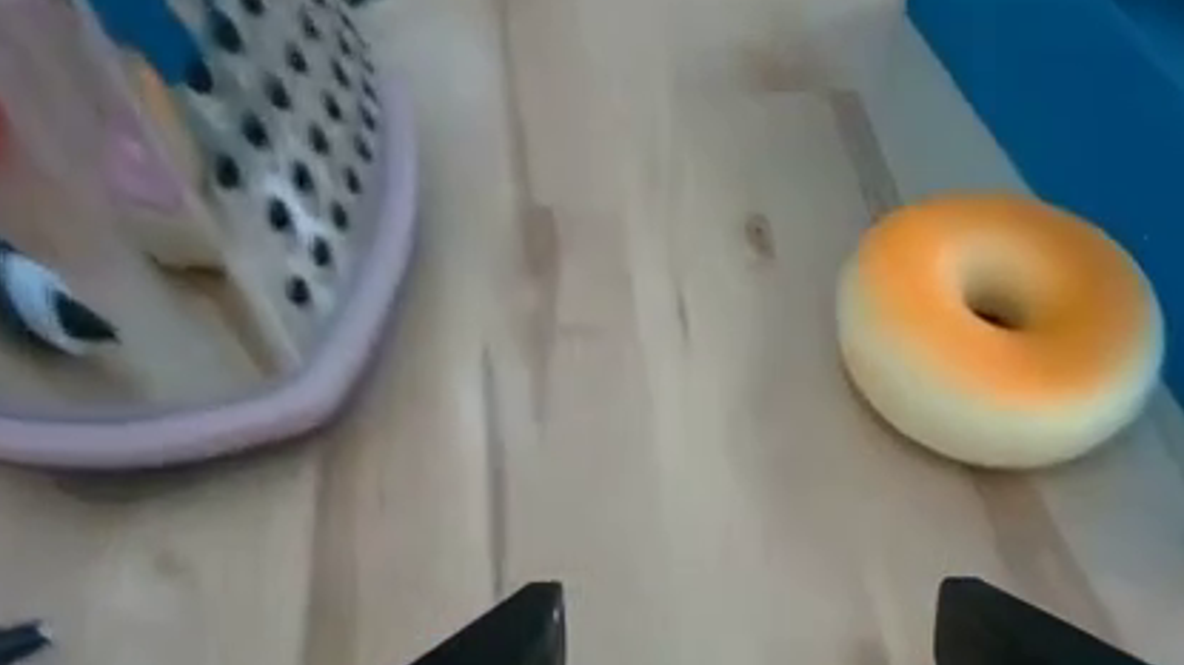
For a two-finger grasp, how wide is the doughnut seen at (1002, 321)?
About 7.9 centimeters

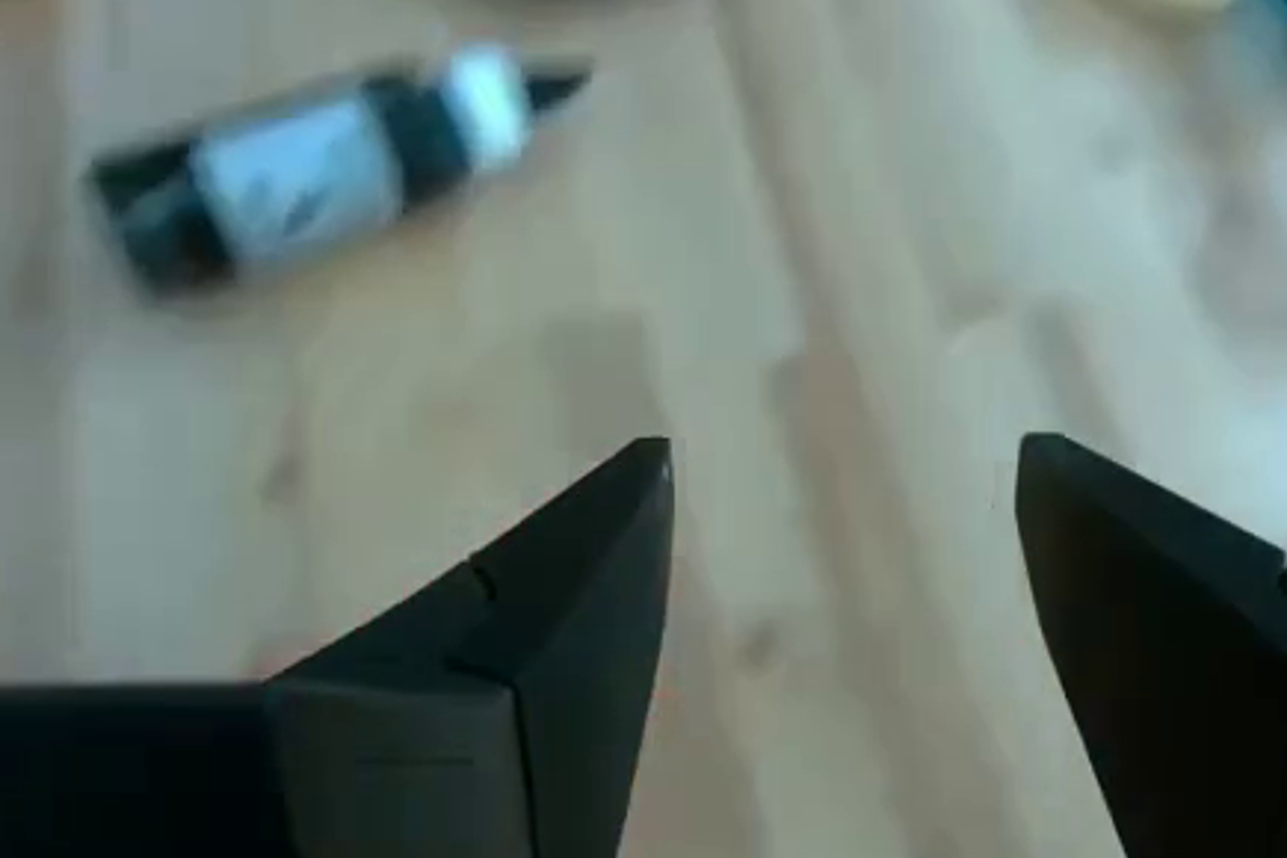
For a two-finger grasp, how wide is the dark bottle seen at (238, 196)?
About 3.5 centimeters

